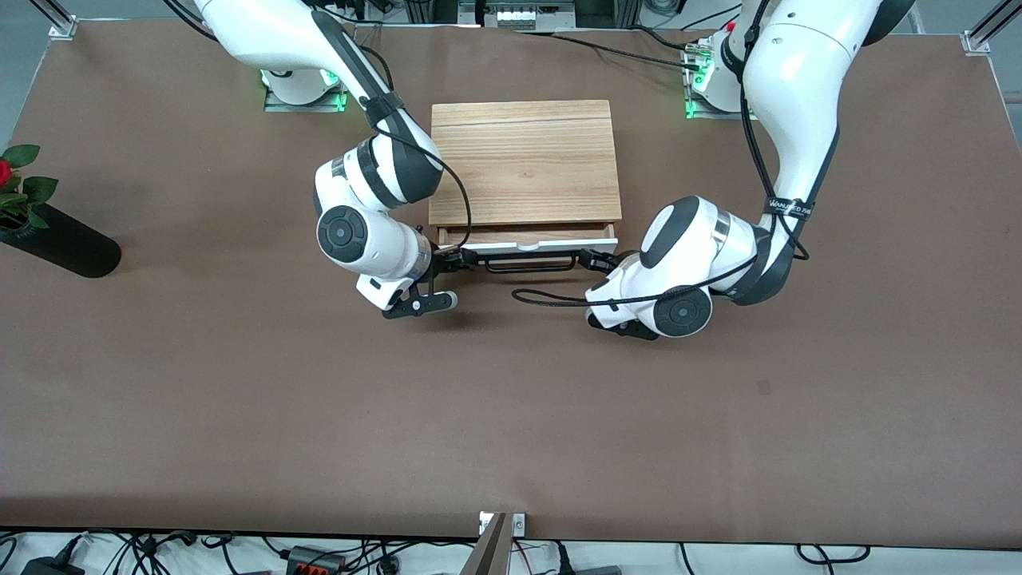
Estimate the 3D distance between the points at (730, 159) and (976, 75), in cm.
70.2
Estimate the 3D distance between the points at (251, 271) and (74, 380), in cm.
39.9
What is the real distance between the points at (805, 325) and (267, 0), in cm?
110.5
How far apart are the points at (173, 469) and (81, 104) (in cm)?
93.5
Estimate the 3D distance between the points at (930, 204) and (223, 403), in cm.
159.3
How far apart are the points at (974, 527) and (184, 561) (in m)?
1.460
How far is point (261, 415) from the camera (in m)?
1.034
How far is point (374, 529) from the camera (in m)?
0.966
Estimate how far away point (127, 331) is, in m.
1.092
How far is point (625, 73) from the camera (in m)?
1.302
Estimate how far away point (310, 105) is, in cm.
127.3
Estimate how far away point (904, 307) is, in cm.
110.6
